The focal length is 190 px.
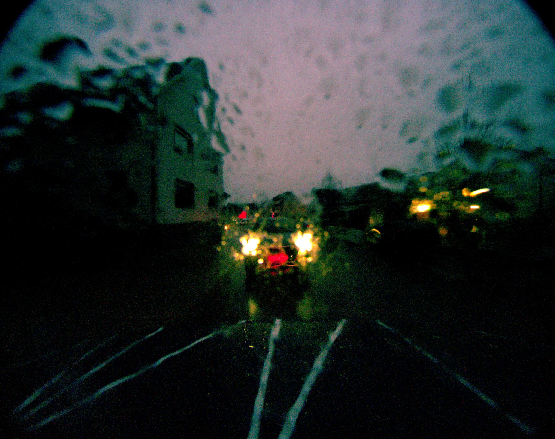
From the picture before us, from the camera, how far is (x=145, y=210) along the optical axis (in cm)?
835

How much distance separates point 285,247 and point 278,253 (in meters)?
0.25

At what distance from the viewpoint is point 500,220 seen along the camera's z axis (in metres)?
20.1

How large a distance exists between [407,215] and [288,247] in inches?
508

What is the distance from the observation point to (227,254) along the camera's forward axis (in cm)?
942

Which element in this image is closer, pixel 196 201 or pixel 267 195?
pixel 196 201

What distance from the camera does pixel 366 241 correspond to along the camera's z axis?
39.5ft

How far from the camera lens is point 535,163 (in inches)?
707

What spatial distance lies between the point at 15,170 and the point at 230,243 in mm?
10549

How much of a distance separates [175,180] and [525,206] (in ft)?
98.2

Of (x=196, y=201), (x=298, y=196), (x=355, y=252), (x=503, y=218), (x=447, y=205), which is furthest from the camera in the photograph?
(x=298, y=196)

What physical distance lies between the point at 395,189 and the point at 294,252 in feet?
139

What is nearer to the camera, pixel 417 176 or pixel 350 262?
pixel 350 262

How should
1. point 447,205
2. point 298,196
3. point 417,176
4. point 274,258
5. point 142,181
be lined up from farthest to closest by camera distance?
point 298,196, point 417,176, point 447,205, point 142,181, point 274,258

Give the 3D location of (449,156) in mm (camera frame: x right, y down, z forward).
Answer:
(5853, -2229, 6678)

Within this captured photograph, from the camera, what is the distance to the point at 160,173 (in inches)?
332

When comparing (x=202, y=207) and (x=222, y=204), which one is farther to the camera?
(x=222, y=204)

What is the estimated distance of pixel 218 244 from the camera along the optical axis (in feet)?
41.6

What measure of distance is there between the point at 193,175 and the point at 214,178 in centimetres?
324

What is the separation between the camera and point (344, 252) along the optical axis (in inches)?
386

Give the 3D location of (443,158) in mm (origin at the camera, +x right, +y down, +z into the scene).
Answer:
(6118, -2343, 7244)

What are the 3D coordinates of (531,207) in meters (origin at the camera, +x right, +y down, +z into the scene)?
(23.60, -1.34, 18.16)

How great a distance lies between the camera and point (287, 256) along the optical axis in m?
5.14
